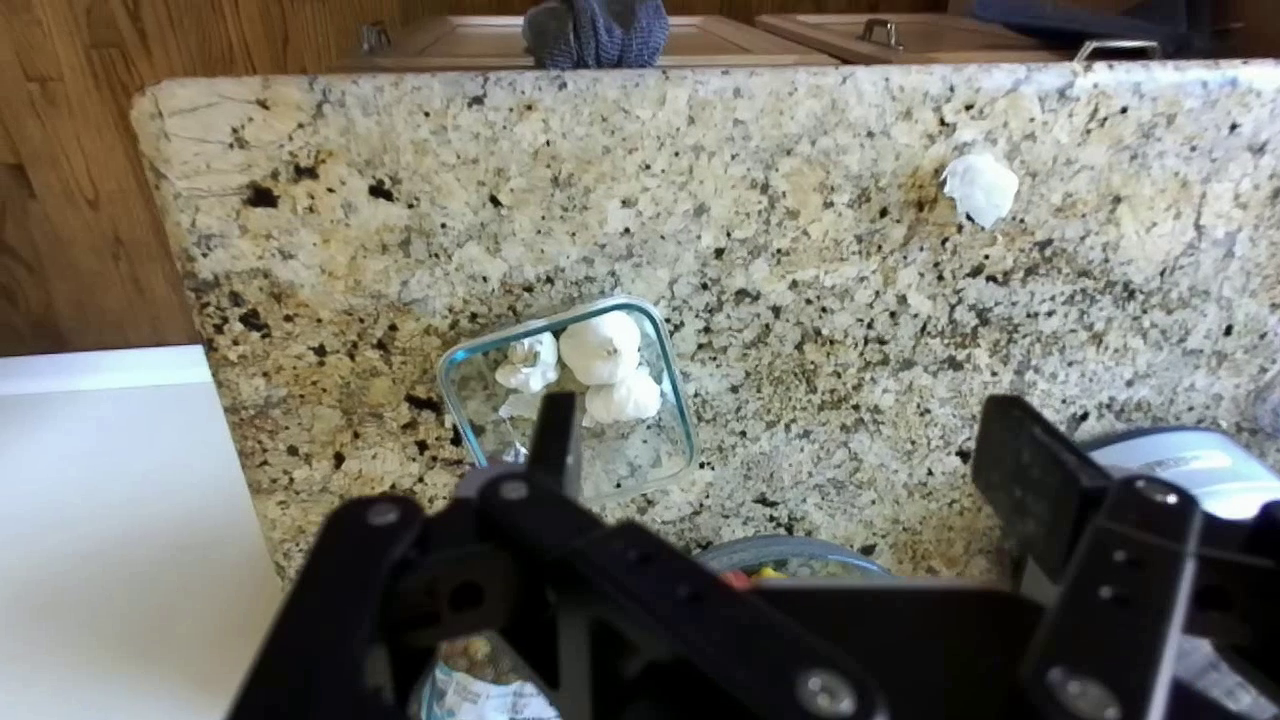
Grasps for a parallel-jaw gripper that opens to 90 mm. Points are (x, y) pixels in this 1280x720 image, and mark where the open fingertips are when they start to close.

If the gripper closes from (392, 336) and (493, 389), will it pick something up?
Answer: No

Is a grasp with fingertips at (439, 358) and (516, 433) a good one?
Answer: No

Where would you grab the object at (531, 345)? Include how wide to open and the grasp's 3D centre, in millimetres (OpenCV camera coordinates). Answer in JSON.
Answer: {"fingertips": [[577, 382], [579, 279]], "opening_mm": 86, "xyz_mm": [-50, -22, 555]}

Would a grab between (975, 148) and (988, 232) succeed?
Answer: Yes

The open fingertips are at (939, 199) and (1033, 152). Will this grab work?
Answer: Yes

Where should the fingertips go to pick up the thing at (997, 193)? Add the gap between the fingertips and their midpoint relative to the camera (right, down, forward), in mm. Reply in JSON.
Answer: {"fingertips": [[956, 201], [1021, 177]], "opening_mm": 50, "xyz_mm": [258, -130, 550]}

